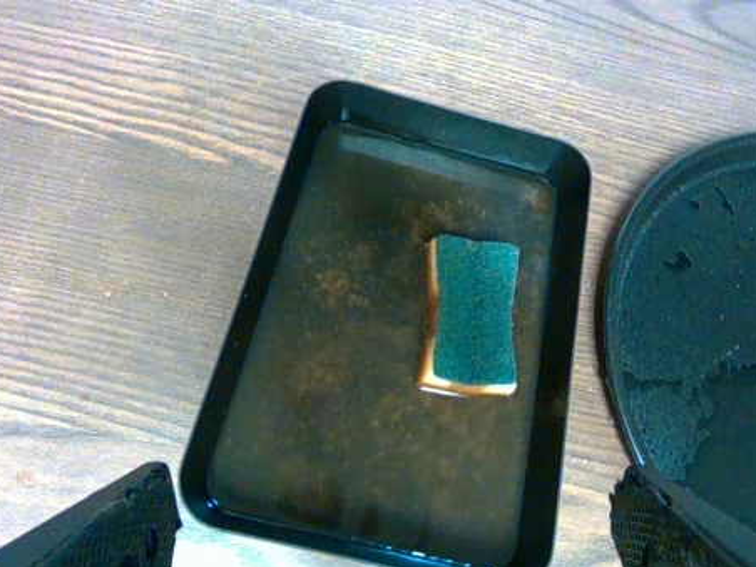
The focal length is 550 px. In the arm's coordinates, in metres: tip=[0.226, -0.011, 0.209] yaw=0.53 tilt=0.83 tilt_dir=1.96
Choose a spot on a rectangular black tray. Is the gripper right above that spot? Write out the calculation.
Rectangular black tray: at (348, 465)
Spot straight below the gripper: (331, 503)
Offset right in the image ≈ 0.008 m
Offset up in the image ≈ 0.020 m
Image right, in the arm's axes = (cos(yaw), sin(yaw)) = (cos(0.53), sin(0.53)) = (0.863, 0.506)
Image up, in the arm's axes = (-sin(yaw), cos(yaw)) = (-0.506, 0.863)
Move = offset right × image right + offset up × image up = 0.008 × (0.863, 0.506) + 0.020 × (-0.506, 0.863) = (-0.003, 0.021) m
Goal = tip + move = (0.226, -0.011) + (-0.003, 0.021) = (0.223, 0.010) m
Length of the move = √((-0.003)² + 0.021²) = 0.021 m
Lined up (within 0.02 m)? 0.021 ≥ 0.02, so no
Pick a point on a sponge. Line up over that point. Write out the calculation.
Sponge: at (467, 362)
Spot straight below the gripper: (331, 503)
Offset right in the image ≈ 0.071 m
Offset up in the image ≈ 0.076 m
Image right, in the arm's axes = (cos(yaw), sin(yaw)) = (cos(0.53), sin(0.53)) = (0.863, 0.506)
Image up, in the arm's axes = (-sin(yaw), cos(yaw)) = (-0.506, 0.863)
Move = offset right × image right + offset up × image up = 0.071 × (0.863, 0.506) + 0.076 × (-0.506, 0.863) = (0.023, 0.102) m
Goal = tip + move = (0.226, -0.011) + (0.023, 0.102) = (0.249, 0.091) m
Length of the move = √(0.023² + 0.102²) = 0.105 m
Lined up before the move (within 0.02 m)? 0.105 ≥ 0.02, so no
